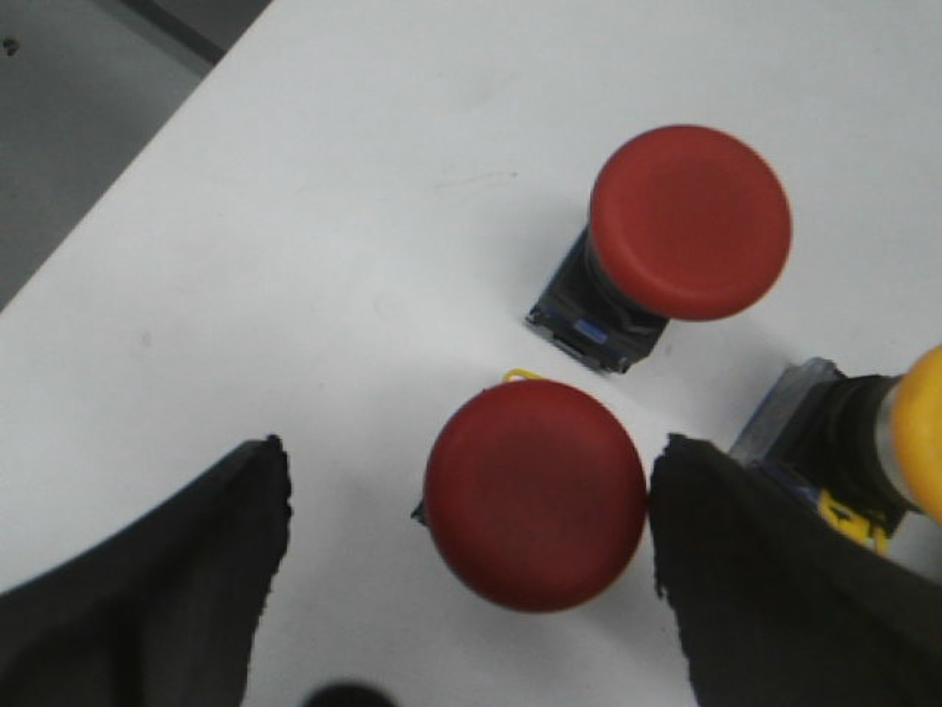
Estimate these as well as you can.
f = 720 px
**Question:** If the wrist turned the camera away from the red button at (x=688, y=212), would it be turning right or left?
**Answer:** left

**Question:** Sweeping the gripper from the image's right edge toward its left edge, which object does it meet first, the yellow button at (x=917, y=411) or the red button at (x=688, y=212)?
**Answer:** the yellow button

